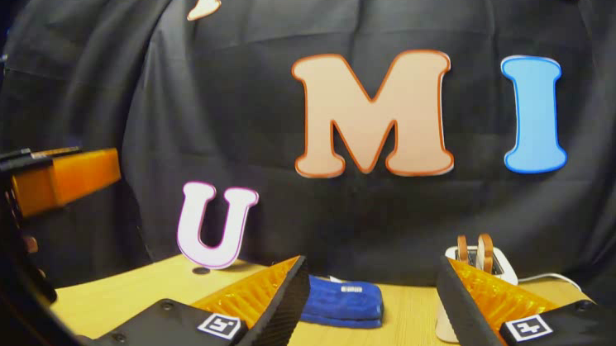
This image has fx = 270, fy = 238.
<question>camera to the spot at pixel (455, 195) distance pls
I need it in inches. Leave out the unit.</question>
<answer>21.3</answer>
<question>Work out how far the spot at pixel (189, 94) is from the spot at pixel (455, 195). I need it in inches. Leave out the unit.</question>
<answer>34.2</answer>
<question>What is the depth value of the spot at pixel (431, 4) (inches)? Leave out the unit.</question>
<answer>19.6</answer>
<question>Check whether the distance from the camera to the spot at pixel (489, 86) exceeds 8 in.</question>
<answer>yes</answer>
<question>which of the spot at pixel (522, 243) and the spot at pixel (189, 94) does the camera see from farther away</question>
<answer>spot at pixel (189, 94)</answer>
